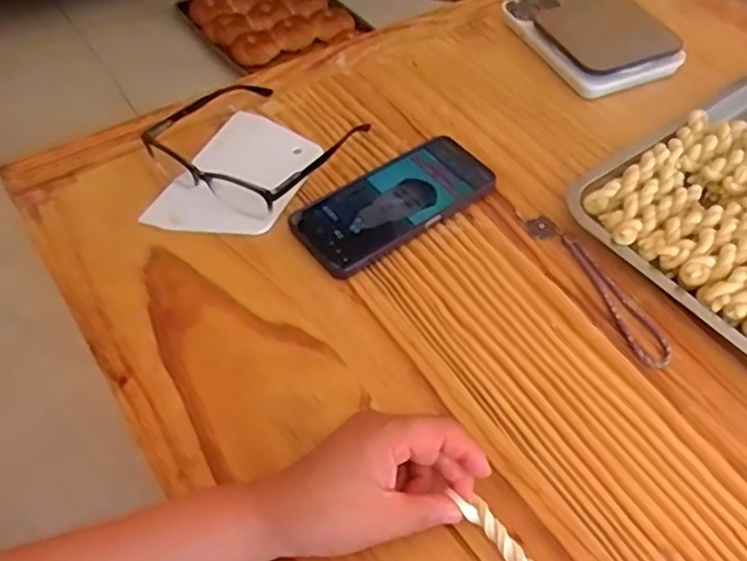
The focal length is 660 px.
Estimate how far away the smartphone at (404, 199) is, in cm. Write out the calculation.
Opposite edges: (310, 254), (480, 161)
Physical size parallel to the image plane ~ 15.7 cm
Size in pixels = sqrt((480 - 310)**2 + (254 - 161)**2) = 194 px
Distance from the camera = focal length * physical size / size in pixels = 660 * 15.7 / 194 = 53.4 cm
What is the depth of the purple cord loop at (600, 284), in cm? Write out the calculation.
Opposite edges: (536, 216), (667, 364)
Physical size parallel to the image plane ~ 15.0 cm
Size in pixels = sqrt((667 - 536)**2 + (364 - 216)**2) = 198 px
Distance from the camera = focal length * physical size / size in pixels = 660 * 15.0 / 198 = 50.0 cm
